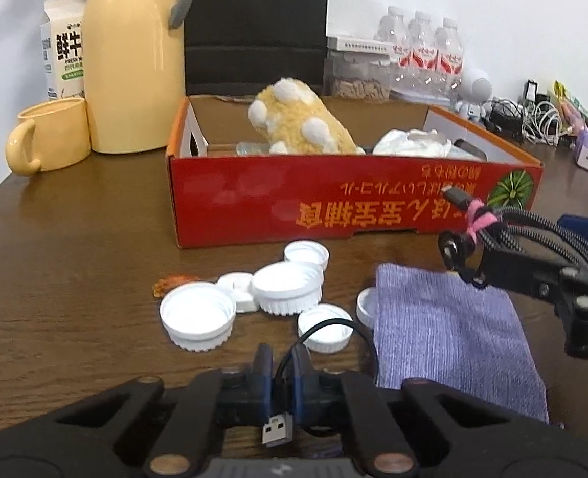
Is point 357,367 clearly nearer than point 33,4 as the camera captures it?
Yes

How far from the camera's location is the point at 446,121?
17.88 inches

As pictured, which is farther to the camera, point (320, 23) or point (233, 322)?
point (320, 23)

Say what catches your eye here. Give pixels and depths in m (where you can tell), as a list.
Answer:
- short black USB cable (337,321)
- plush toy (300,122): 0.262 m
- yellow thermos (134,49): 0.390 m
- red cardboard box (337,208): 0.279 m
- black paper bag (256,3): 0.517 m
- pouch (454,336): 0.181 m

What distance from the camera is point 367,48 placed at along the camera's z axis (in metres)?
0.54

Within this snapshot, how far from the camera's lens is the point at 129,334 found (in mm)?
198

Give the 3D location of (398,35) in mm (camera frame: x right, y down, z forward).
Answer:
(208, -403, 658)

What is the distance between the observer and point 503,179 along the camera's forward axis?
11.68 inches

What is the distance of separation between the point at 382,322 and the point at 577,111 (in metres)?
0.99

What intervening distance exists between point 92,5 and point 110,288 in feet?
1.21

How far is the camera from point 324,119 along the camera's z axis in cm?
26.7

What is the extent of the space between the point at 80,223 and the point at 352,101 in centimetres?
35.1

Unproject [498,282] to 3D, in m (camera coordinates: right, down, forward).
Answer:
(0.095, 0.019, 0.158)

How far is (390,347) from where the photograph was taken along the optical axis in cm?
17.9

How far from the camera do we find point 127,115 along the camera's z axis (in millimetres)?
426

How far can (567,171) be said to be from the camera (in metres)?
0.57

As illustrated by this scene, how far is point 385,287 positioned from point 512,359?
85 mm

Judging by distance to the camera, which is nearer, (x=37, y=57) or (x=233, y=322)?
(x=233, y=322)
